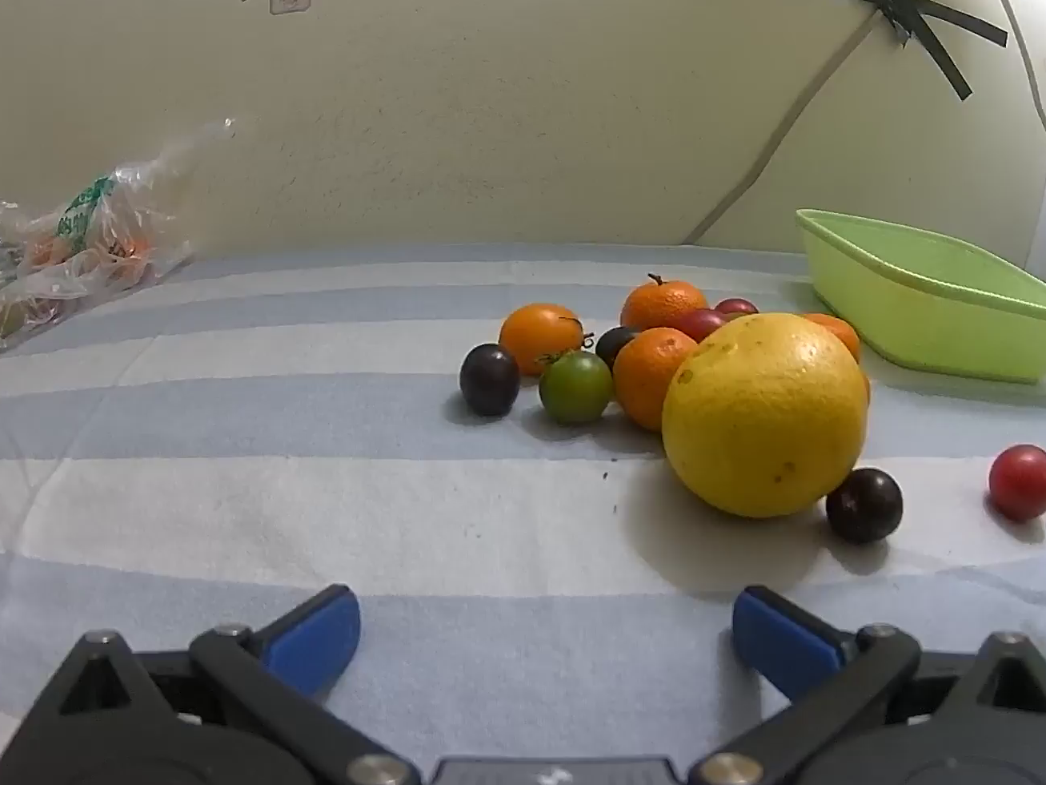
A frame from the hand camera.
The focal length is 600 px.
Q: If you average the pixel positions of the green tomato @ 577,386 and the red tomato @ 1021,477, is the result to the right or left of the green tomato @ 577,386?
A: right
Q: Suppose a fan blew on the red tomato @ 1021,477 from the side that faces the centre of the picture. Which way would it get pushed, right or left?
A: right
